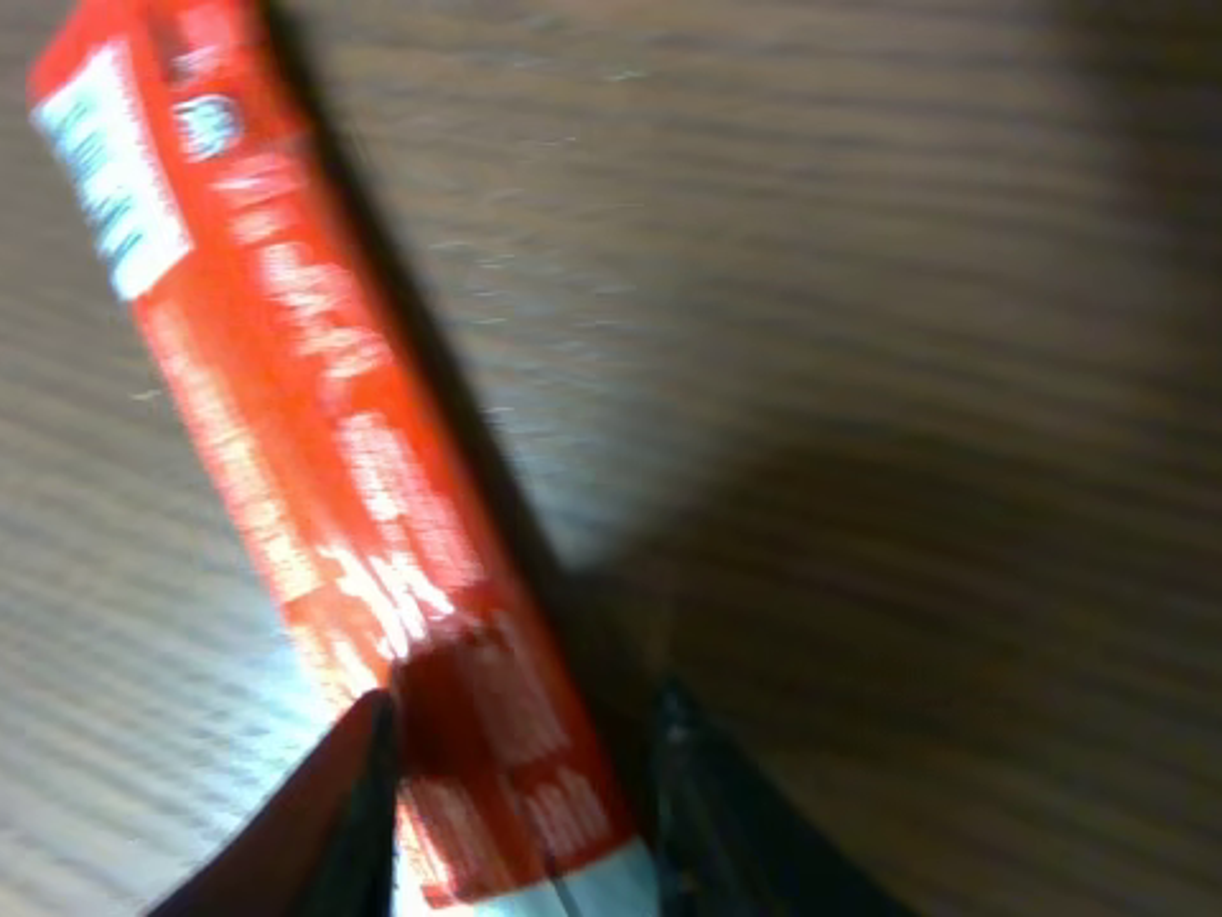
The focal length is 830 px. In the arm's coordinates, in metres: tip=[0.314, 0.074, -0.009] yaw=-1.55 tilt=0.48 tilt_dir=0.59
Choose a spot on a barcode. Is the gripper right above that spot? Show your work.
Barcode: pixel (92, 126)
Spot straight below the gripper: (505, 758)
Error right in the image ≈ -0.047 m
Error up in the image ≈ 0.073 m
Image right, in the arm's axes = (cos(yaw), sin(yaw)) = (cos(-1.55), sin(-1.55)) = (0.021, -1.000)
Image up, in the arm's axes = (-sin(yaw), cos(yaw)) = (1.000, 0.021)
Move = error right × image right + error up × image up = -0.047 × (0.021, -1.000) + 0.073 × (1.000, 0.021) = (0.072, 0.049) m
Goal = tip + move = (0.314, 0.074) + (0.072, 0.049) = (0.386, 0.123) m
Distance to move = √(0.072² + 0.049²) = 0.087 m
Lined up (within 0.02 m)? 0.087 ≥ 0.02, so no
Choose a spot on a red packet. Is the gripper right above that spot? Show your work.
Red packet: pixel (171, 126)
Spot straight below the gripper: (505, 758)
Error right in the image ≈ -0.037 m
Error up in the image ≈ 0.072 m
Image right, in the arm's axes = (cos(yaw), sin(yaw)) = (cos(-1.55), sin(-1.55)) = (0.021, -1.000)
Image up, in the arm's axes = (-sin(yaw), cos(yaw)) = (1.000, 0.021)
Move = error right × image right + error up × image up = -0.037 × (0.021, -1.000) + 0.072 × (1.000, 0.021) = (0.071, 0.039) m
Goal = tip + move = (0.314, 0.074) + (0.071, 0.039) = (0.385, 0.113) m
Distance to move = √(0.071² + 0.039²) = 0.081 m
Lined up (within 0.02 m)? 0.081 ≥ 0.02, so no
